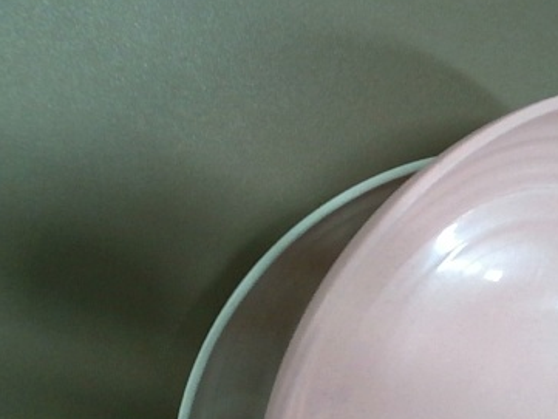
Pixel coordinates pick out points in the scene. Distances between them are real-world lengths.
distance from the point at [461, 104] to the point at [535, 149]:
2 in
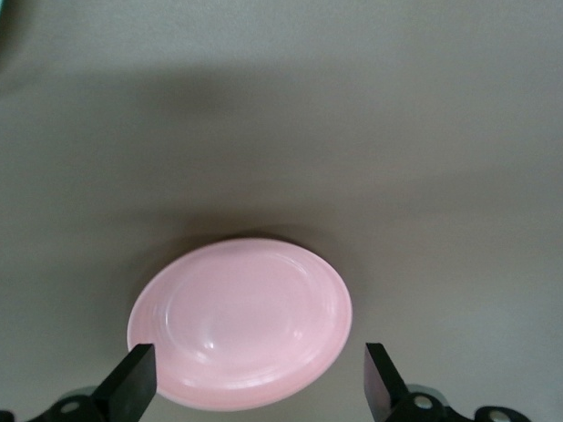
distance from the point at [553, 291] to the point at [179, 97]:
18 in
